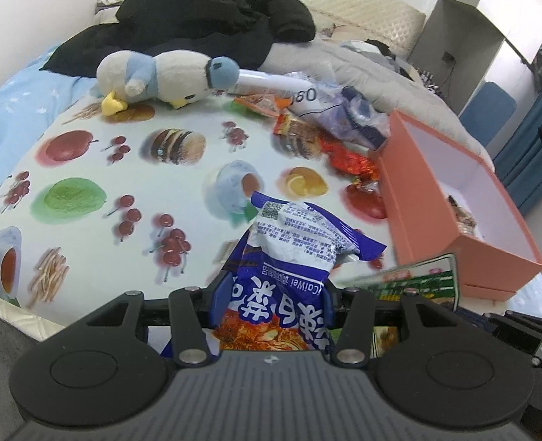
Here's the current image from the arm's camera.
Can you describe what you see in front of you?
A shiny, crumpled packet is held between black gripper fingers above a white surface printed with colourful food-like shapes. More crinkled wrappers lie further back, near a plush toy and a dark heap of fabric. An open pinkish-orange box stands on the right.
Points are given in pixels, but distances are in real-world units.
Calculate the distance from the point at [53, 245] to the point at [201, 6]. Reply in plain English.
Somewhere around 0.637 m.
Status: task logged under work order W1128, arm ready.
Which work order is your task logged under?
The task is logged under work order W1128.
What depth does the camera see the point at [97, 237] at? Reply in plain English.
I'd estimate 0.248 m.
How long would a straight line from the point at [446, 88] to the crumpled blue-and-white snack bag seen at [291, 247] be? Reply in plain English.
2.342 m or so.
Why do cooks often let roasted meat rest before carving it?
Resting helps the meat hold on to its juices when it is cut.
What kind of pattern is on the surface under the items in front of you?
Colourful food-like shapes on white
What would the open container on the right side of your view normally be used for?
Storing or carrying things
the crumpled blue-and-white snack bag seen at [291, 247] further than 0.07 m from cam
True or false?
True.
